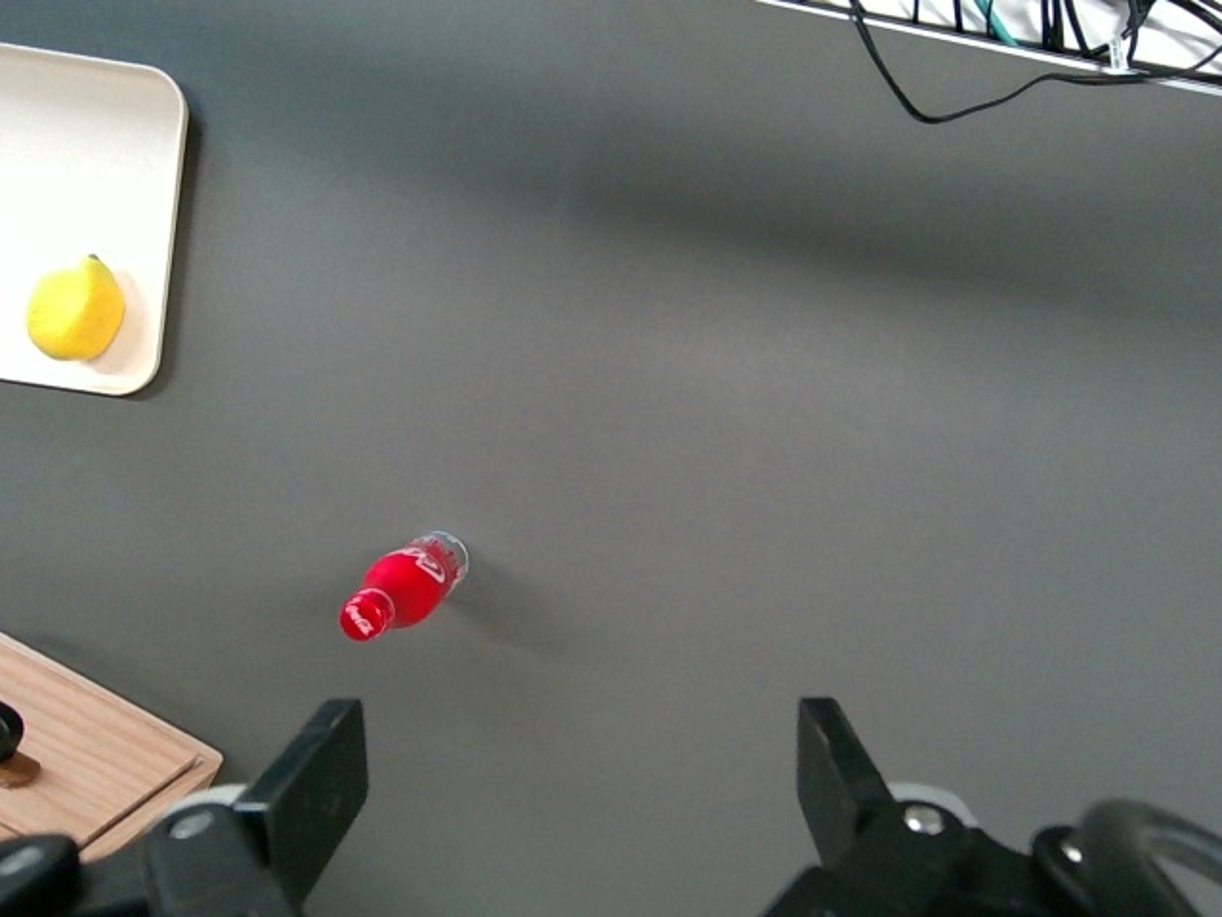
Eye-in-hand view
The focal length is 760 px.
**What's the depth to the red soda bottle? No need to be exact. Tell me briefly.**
Looking through the camera, the red soda bottle is about 54 cm away.

